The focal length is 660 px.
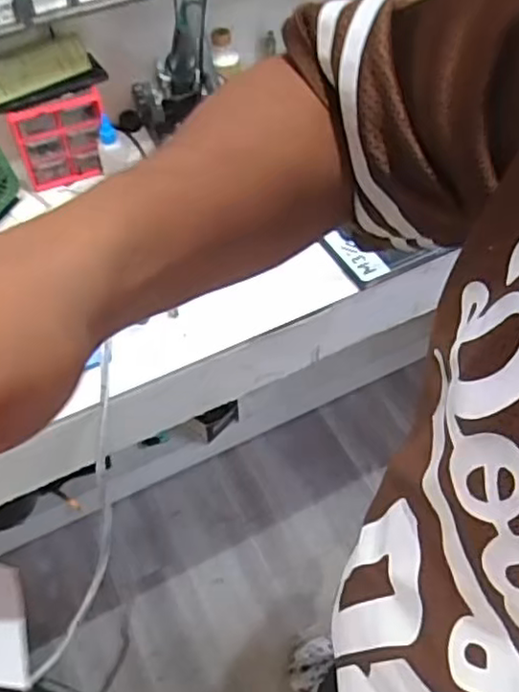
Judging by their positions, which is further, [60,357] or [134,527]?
[134,527]

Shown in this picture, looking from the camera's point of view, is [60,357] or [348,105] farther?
[348,105]

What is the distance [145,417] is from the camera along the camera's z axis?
820mm

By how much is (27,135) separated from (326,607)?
1.03m

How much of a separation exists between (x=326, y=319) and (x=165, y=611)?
0.81 metres

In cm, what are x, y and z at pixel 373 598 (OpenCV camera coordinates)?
(6.2, 13.7, 34.9)

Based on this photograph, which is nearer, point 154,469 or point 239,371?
point 239,371

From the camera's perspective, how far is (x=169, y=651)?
1.31 m

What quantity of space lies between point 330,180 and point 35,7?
570 millimetres

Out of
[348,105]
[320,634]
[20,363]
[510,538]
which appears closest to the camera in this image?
[20,363]

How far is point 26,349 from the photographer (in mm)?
165

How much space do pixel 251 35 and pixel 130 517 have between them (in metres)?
0.99

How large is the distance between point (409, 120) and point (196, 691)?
126.2cm

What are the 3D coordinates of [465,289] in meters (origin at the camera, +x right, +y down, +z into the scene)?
(0.094, -0.025, 0.298)

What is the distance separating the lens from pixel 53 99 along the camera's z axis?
2.886 ft

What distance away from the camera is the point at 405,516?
12.70 inches

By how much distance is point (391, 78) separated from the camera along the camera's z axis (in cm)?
29.5

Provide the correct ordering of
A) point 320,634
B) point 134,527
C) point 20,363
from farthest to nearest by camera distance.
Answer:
point 134,527, point 320,634, point 20,363

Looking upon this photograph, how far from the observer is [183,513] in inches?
57.49

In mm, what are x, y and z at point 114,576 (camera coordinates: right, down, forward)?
(-306, 487, 1372)

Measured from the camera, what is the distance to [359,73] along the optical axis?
305 mm

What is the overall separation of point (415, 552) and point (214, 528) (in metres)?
1.19

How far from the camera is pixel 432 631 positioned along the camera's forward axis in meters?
0.28
